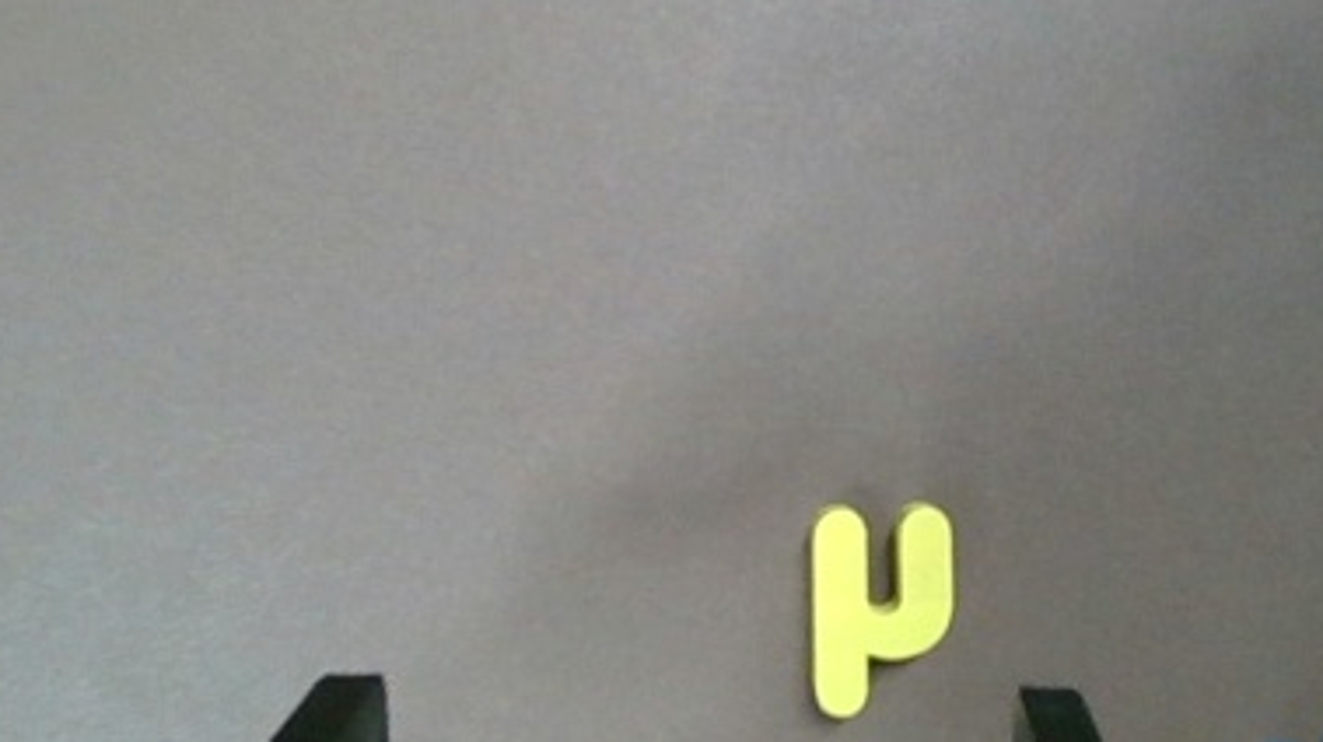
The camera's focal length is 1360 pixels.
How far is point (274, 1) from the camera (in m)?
0.233
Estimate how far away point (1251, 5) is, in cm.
24.7
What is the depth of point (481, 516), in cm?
22.8
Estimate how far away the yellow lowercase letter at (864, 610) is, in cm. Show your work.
Actual size ≈ 2.4 cm
Edges: (810, 610), (953, 610)
Size in pixels = 953 - 810 = 143 px
Distance from the camera = focal length · actual size / size in pixels = 1360 · 2.4 / 143 = 22.8 cm
